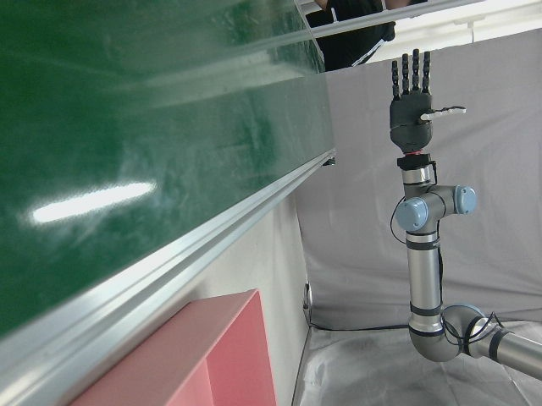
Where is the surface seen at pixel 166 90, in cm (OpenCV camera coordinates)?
(-4.0, -4.2, 14.8)

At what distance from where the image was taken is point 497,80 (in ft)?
4.209

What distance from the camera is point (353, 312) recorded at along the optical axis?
1.503 meters

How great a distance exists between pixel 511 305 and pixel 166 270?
1.596m

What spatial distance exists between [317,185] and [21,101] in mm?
1408

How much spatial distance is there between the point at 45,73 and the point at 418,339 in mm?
1113

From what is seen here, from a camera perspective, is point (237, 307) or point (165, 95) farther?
point (237, 307)

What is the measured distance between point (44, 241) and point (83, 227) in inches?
0.47

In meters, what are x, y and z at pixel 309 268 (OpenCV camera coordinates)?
(0.149, 0.262, 1.553)

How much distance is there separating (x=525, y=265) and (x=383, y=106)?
751 mm

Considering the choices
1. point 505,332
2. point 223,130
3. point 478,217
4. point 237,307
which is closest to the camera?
point 223,130

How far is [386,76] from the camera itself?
1.350m

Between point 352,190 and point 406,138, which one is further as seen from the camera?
point 352,190

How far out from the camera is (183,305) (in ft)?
1.835

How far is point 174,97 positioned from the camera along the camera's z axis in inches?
6.09

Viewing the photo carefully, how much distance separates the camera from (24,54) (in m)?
0.087

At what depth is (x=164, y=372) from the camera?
367 millimetres

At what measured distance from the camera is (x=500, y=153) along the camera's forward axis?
4.335 feet

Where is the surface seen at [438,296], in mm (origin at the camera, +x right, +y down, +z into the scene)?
(429, 242, 1008)

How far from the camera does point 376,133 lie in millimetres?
1387

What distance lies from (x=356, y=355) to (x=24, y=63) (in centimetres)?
138.6

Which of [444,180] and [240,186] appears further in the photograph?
[444,180]

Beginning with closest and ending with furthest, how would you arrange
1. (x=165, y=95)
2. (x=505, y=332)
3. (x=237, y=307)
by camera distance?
1. (x=165, y=95)
2. (x=237, y=307)
3. (x=505, y=332)
